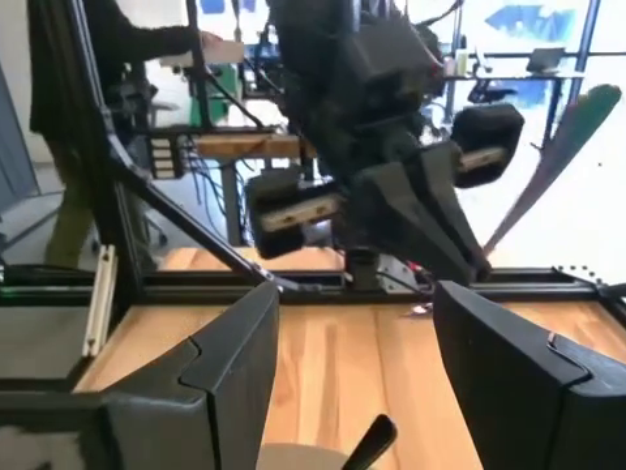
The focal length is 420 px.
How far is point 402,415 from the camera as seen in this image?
0.46 metres

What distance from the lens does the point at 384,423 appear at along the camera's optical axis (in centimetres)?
26.7

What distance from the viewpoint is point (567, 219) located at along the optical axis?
288.2 cm

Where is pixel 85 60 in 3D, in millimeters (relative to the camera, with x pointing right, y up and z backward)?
(-269, 206, -504)

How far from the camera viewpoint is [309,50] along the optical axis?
26.7 centimetres

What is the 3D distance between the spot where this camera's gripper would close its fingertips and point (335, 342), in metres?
0.48

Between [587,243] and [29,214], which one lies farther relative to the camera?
[29,214]

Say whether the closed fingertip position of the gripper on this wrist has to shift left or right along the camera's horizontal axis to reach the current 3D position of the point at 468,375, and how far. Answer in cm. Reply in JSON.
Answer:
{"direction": "right", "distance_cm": 2.0}

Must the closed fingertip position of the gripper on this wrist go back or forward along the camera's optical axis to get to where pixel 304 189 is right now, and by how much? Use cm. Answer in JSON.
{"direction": "forward", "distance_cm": 13.3}

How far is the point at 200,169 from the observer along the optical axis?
1771mm

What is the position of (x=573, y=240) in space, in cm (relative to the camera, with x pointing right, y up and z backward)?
(163.7, -3.6, -260.3)

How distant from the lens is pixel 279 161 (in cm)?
161.3

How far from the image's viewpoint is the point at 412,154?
0.25 m

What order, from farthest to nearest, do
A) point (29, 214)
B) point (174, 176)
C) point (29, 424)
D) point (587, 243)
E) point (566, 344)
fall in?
1. point (29, 214)
2. point (587, 243)
3. point (174, 176)
4. point (566, 344)
5. point (29, 424)

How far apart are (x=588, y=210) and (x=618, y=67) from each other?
2.20m

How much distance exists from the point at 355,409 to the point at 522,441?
0.43m

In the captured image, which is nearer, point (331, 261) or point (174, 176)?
point (331, 261)

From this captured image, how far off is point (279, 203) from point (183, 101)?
225.4 cm

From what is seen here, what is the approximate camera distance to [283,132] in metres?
1.67

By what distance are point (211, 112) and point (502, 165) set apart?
1.63 metres

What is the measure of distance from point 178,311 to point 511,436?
0.63 meters

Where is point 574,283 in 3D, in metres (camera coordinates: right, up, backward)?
(0.413, -0.077, -0.654)

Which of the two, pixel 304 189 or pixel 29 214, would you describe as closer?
pixel 304 189

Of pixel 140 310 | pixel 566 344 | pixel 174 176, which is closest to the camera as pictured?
pixel 566 344

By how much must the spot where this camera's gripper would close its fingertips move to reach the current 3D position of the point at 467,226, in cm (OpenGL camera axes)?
(6.9, 2.2, -11.7)

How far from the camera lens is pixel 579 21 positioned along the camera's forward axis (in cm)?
415.3

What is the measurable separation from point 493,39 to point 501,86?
0.53 m
